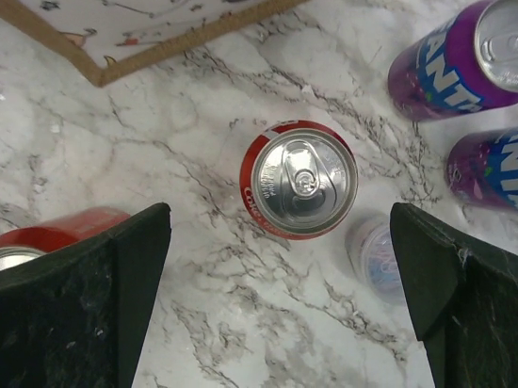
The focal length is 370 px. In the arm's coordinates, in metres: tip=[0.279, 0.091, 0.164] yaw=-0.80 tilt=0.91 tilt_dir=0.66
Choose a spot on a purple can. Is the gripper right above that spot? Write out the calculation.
Purple can: pixel (485, 58)
Spot straight below the gripper: (272, 202)
Offset right in the image ~ 0.118 m
Offset up in the image ~ 0.077 m
Image right, in the arm's axes = (cos(yaw), sin(yaw)) = (cos(-0.80), sin(-0.80)) = (0.697, -0.717)
Image up, in the arm's axes = (-sin(yaw), cos(yaw)) = (0.717, 0.697)
Move = offset right * image right + offset up * image up = 0.118 * (0.697, -0.717) + 0.077 * (0.717, 0.697) = (0.137, -0.031) m
Target = tip + move = (0.279, 0.091) + (0.137, -0.031) = (0.416, 0.060) m
Distance to move = sqrt(0.137**2 + (-0.031)**2) = 0.140 m
Lined up (within 0.02 m)? 0.140 >= 0.02, so no
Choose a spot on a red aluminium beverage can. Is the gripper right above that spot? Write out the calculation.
Red aluminium beverage can: pixel (299, 178)
Spot straight below the gripper: (272, 202)
Offset right in the image ~ 0.014 m
Offset up in the image ~ 0.012 m
Image right, in the arm's axes = (cos(yaw), sin(yaw)) = (cos(-0.80), sin(-0.80)) = (0.697, -0.717)
Image up, in the arm's axes = (-sin(yaw), cos(yaw)) = (0.717, 0.697)
Move = offset right * image right + offset up * image up = 0.014 * (0.697, -0.717) + 0.012 * (0.717, 0.697) = (0.018, -0.002) m
Target = tip + move = (0.279, 0.091) + (0.018, -0.002) = (0.297, 0.089) m
Distance to move = sqrt(0.018**2 + (-0.002)**2) = 0.018 m
Lined up (within 0.02 m)? 0.018 < 0.02, so yes
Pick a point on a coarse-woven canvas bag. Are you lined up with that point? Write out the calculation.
Coarse-woven canvas bag: pixel (117, 4)
Spot straight below the gripper: (272, 202)
Offset right in the image ~ -0.081 m
Offset up in the image ~ 0.106 m
Image right, in the arm's axes = (cos(yaw), sin(yaw)) = (cos(-0.80), sin(-0.80)) = (0.697, -0.717)
Image up, in the arm's axes = (-sin(yaw), cos(yaw)) = (0.717, 0.697)
Move = offset right * image right + offset up * image up = -0.081 * (0.697, -0.717) + 0.106 * (0.717, 0.697) = (0.020, 0.132) m
Target = tip + move = (0.279, 0.091) + (0.020, 0.132) = (0.299, 0.223) m
Distance to move = sqrt(0.020**2 + 0.132**2) = 0.134 m
Lined up (within 0.02 m)? 0.134 >= 0.02, so no
